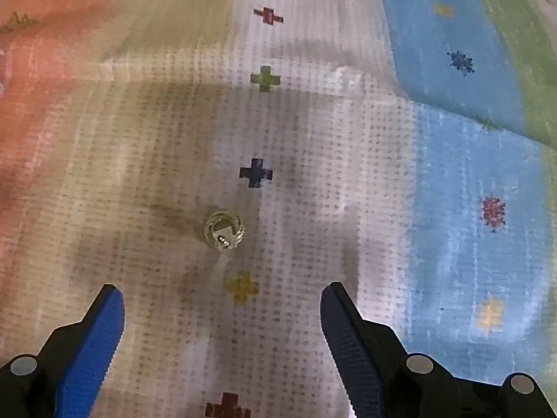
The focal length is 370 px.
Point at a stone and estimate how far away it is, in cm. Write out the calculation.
Pixel: (224, 229)
Opposite edges: (203, 230), (244, 230)
Span in the image = 244 - 203 = 41 px
Physical span ≈ 1.9 cm
Depth = focal length * physical span / span in the image = 370 * 1.9 / 41 = 17.1 cm
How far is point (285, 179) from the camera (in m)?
0.183
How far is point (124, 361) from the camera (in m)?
0.155
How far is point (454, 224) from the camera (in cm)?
17.3
